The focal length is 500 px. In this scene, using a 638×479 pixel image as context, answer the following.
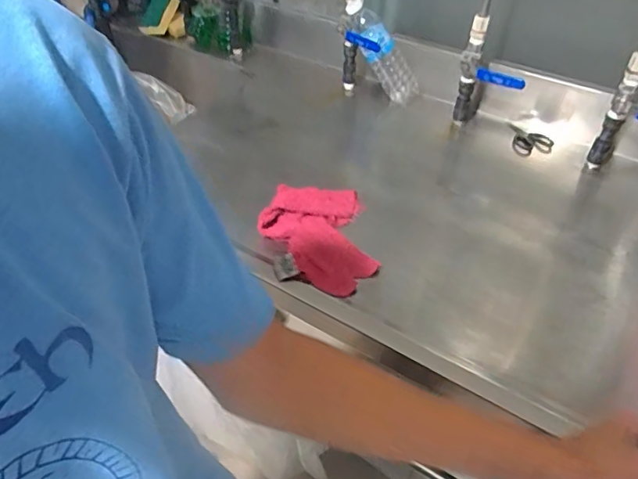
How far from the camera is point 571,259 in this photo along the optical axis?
2.373 ft

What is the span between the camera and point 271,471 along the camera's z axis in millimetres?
1092

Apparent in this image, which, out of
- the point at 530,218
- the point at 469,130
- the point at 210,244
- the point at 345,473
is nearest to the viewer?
the point at 210,244

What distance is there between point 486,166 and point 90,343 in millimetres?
789

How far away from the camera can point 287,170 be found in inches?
33.45

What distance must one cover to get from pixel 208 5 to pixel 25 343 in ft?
3.642

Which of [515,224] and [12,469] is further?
[515,224]

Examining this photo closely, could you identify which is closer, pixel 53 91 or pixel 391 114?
pixel 53 91

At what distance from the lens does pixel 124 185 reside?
10.05 inches

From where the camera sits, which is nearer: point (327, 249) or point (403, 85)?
point (327, 249)

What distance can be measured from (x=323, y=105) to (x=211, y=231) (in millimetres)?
821

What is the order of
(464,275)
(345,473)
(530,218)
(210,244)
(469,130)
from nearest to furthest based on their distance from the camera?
(210,244) → (464,275) → (530,218) → (469,130) → (345,473)

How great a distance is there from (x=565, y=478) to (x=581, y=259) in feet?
1.369

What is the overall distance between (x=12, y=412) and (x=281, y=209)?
55.0 centimetres

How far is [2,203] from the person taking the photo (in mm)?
206

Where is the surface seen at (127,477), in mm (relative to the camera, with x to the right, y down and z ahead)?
(-108, 135, 285)

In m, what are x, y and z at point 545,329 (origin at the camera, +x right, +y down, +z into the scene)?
(0.288, 0.115, 0.640)

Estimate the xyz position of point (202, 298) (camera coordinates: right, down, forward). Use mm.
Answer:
(-74, 37, 317)

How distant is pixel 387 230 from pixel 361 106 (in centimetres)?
38.8

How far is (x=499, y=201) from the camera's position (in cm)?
82.1

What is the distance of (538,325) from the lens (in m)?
0.642

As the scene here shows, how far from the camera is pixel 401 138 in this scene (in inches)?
38.17

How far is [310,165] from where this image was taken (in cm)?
87.2
